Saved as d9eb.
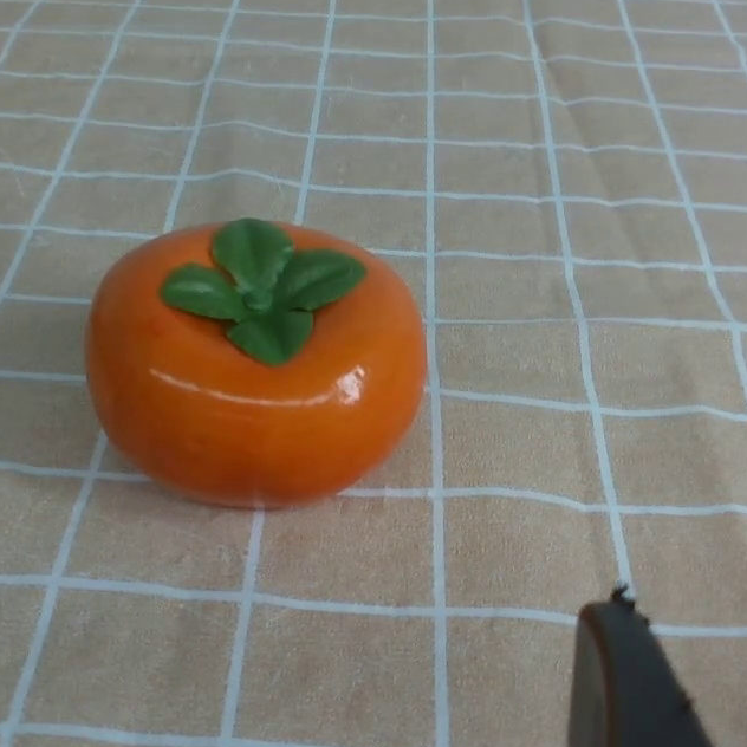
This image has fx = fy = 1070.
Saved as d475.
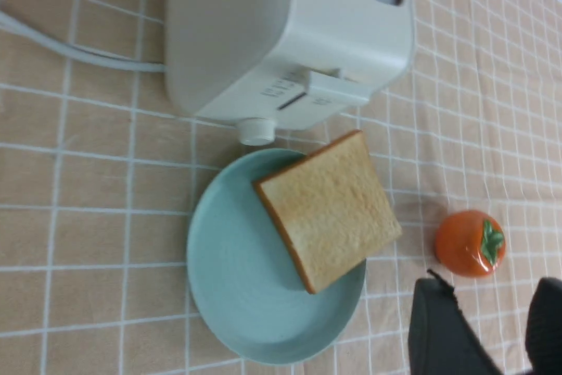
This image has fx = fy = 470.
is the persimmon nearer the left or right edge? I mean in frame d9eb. left
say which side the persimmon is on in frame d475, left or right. right
